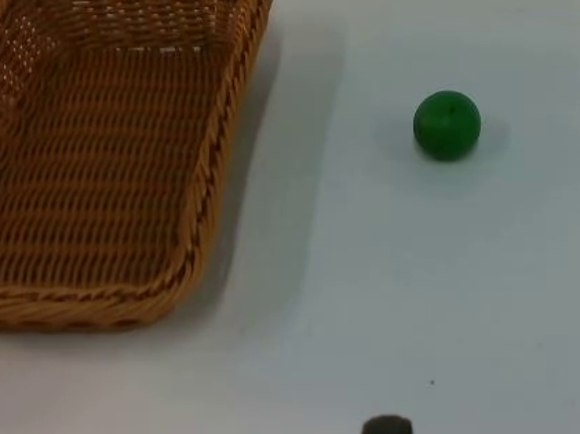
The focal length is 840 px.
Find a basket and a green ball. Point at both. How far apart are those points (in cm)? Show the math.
Basket: pixel (234, 59), depth ≈ 53.0 cm
Green ball: pixel (447, 124), depth ≈ 53.0 cm
Difference in the image plane ≈ 13.9 cm
Depth difference = 53.0 - 53.0 = 0.0 cm
Straight-line distance = √(difference in the image plane² + depth difference²) = √(13.9² + 0.0²) = 13.9 cm
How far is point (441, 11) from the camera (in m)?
0.66
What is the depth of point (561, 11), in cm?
65.4
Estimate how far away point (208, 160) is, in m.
0.48
